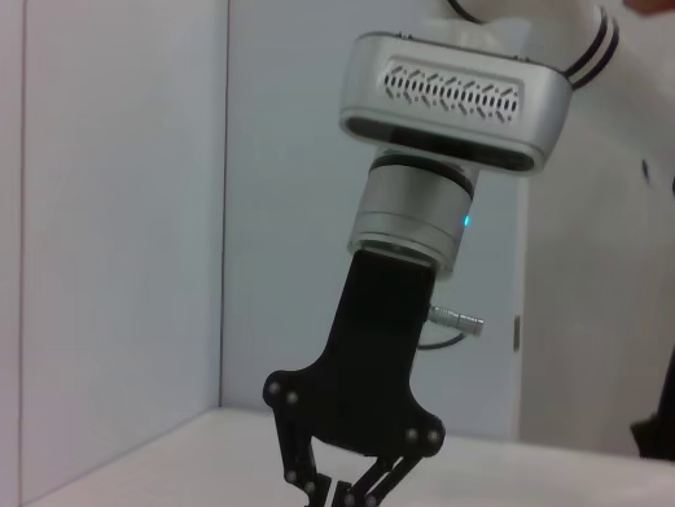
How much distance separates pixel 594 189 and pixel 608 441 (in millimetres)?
516

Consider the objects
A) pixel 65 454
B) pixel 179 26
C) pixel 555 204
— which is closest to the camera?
pixel 65 454

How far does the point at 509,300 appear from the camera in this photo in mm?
943

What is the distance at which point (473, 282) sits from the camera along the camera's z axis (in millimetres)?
948

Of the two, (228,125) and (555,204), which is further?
(555,204)

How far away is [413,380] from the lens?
982 mm

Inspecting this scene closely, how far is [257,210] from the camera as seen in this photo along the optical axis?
1.007m

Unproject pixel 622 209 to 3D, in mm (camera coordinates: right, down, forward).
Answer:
(574, -89, 1606)

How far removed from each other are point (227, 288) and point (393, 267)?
2.119ft

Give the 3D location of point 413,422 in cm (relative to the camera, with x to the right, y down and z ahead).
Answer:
(3.9, 8.6, 40.6)

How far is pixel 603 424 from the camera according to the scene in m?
1.643

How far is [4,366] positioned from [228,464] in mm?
276

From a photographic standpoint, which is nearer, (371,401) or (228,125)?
(371,401)

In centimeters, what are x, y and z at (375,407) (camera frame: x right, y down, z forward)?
(1.9, 7.9, 40.7)

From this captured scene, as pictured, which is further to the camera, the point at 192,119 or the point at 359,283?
the point at 192,119

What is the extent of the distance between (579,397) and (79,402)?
1163 millimetres

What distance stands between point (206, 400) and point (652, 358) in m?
0.990

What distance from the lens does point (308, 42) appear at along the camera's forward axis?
0.963 metres

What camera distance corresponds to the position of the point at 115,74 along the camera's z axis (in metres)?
0.777

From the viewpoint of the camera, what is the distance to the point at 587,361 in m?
1.638

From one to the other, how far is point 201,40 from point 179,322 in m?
0.335

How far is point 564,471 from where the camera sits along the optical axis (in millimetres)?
864

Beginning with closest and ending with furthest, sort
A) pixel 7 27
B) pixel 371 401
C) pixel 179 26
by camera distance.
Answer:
pixel 371 401, pixel 7 27, pixel 179 26
